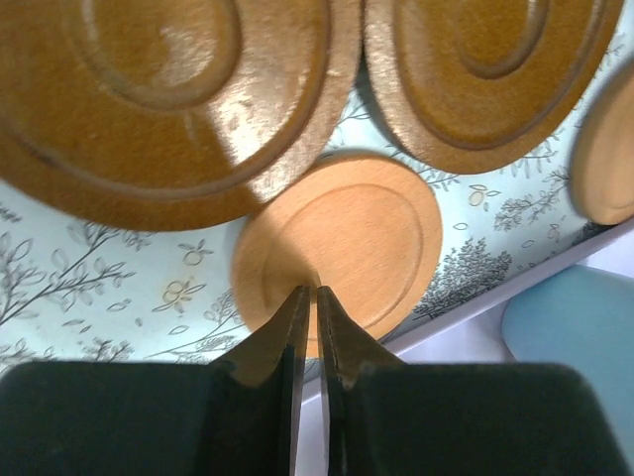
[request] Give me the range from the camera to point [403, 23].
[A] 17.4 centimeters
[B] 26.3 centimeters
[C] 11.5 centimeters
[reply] C
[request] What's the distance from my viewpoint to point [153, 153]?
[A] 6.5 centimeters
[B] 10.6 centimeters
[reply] B
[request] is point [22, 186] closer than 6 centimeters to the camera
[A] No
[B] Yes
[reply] A
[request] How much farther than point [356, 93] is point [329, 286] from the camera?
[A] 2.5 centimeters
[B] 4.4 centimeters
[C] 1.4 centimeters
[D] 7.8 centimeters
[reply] A
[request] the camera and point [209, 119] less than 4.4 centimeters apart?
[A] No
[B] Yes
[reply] A
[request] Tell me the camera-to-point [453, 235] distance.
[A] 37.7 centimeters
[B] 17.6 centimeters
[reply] B
